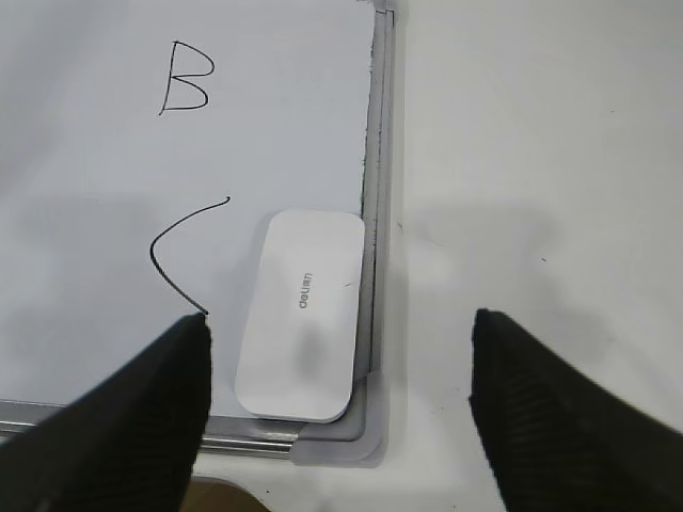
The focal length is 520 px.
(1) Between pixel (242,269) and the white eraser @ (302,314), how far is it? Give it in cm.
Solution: About 7.3 cm.
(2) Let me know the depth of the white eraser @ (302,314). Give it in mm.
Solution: About 284 mm.
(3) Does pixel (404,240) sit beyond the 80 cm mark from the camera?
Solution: No.
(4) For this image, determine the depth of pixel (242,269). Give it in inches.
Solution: About 13.4 in.
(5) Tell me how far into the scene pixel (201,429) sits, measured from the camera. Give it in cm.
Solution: About 11.4 cm.
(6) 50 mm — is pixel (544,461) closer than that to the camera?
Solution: No.
